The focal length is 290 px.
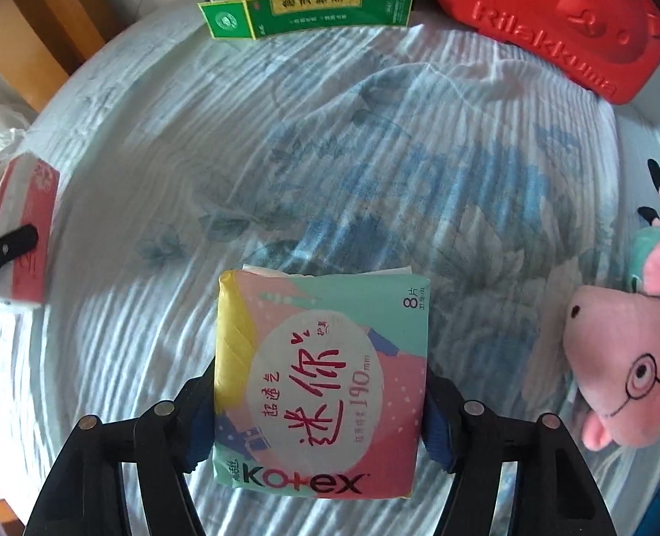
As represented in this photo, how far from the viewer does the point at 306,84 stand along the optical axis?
18.0 cm

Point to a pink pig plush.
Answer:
(631, 370)

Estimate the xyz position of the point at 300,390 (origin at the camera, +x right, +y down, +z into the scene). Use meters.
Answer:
(-0.009, 0.039, 0.085)

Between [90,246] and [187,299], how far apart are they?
9.8 cm

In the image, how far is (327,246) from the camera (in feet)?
0.47

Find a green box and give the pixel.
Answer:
(306, 5)

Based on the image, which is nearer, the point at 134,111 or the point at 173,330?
the point at 173,330

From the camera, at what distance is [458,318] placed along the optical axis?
13.3 centimetres

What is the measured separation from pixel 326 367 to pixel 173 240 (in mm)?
114

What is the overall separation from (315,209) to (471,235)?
8.8cm

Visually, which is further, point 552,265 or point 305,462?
point 552,265

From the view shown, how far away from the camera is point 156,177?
0.16 meters

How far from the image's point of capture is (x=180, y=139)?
167mm

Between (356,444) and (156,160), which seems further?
(156,160)

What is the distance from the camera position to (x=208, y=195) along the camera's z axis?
0.15m

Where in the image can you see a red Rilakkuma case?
[556, 19]

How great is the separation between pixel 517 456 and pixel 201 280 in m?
0.16

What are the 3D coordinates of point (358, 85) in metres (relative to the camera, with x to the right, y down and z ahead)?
(0.022, -0.134, 0.179)

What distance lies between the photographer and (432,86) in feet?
0.60

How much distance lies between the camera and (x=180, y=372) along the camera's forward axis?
0.415ft
